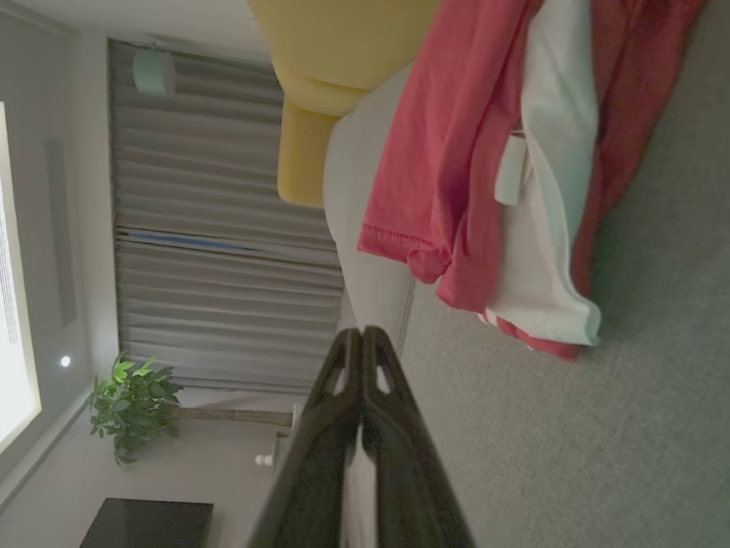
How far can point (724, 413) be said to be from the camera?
113mm

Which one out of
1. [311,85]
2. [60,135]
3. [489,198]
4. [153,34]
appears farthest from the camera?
[60,135]

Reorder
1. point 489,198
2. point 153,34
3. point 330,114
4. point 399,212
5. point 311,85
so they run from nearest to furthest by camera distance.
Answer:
point 489,198 → point 399,212 → point 311,85 → point 330,114 → point 153,34

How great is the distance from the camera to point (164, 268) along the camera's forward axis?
375.5 cm

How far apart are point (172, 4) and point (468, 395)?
94.43 inches

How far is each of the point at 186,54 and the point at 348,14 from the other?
3.237 m

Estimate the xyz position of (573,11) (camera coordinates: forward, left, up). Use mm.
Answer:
(143, -68, 86)

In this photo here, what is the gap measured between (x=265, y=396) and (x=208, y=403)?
21.92 inches

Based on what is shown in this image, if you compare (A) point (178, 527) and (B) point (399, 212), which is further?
(A) point (178, 527)

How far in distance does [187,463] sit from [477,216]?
141.73 inches

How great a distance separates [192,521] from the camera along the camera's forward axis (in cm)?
258.7

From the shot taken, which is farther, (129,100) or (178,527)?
(129,100)

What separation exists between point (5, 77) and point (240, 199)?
1.682 metres

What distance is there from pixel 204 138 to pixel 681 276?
379.5 centimetres

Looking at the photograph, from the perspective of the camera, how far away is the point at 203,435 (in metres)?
3.431

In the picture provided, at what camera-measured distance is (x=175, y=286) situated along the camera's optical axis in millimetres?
3811

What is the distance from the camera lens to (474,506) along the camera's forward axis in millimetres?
223

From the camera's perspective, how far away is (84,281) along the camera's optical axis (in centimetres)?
365.3

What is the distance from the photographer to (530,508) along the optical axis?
0.181 metres

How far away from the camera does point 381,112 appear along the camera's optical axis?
873mm

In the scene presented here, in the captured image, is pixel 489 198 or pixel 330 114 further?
pixel 330 114

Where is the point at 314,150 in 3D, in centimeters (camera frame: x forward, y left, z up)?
(272.9, 32.1, 78.1)

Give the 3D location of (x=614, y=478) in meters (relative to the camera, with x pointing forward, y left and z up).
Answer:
(0.142, -0.088, -0.072)
